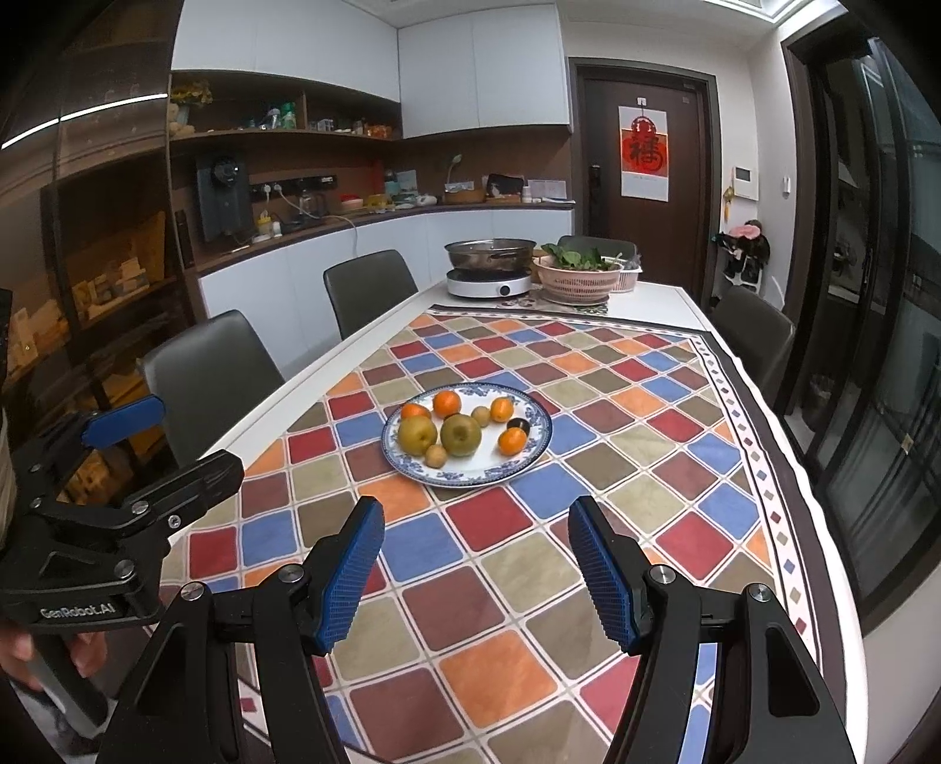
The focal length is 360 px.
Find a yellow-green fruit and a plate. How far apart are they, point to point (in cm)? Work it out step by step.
Yellow-green fruit: pixel (459, 431), depth ≈ 41.4 cm
Plate: pixel (485, 468), depth ≈ 41.0 cm
Gap across the image ≈ 5.2 cm
Depth gap = 41.4 − 41.0 = 0.4 cm
Straight-line distance = √(gap across the image² + depth gap²) = √(5.2² + 0.4²) = 5.2 cm
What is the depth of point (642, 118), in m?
1.642
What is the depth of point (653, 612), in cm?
6.9
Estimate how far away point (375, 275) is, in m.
1.111
